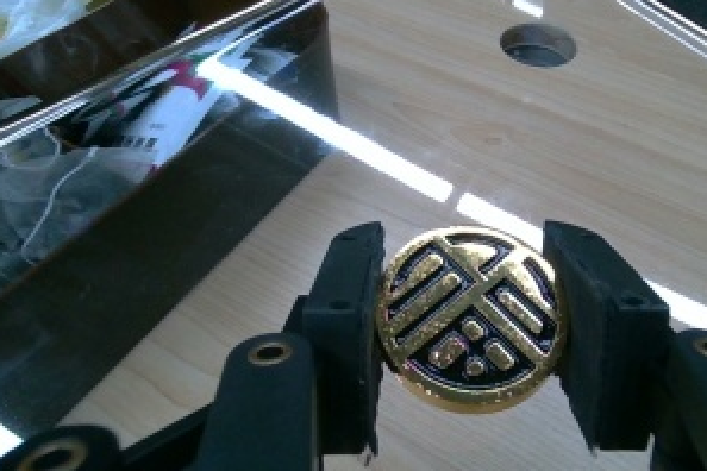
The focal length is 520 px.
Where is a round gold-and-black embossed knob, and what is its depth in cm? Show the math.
Location: (472, 327)
Edge pixels: (471, 227), (471, 410)
Size in the image = 410 - 227 = 183 px
Physical size ~ 3.1 cm
Depth = focal length * physical size / size in the image = 520 * 3.1 / 183 = 8.8 cm
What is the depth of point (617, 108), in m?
0.301
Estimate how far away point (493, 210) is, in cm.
25.3
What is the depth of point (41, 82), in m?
0.251
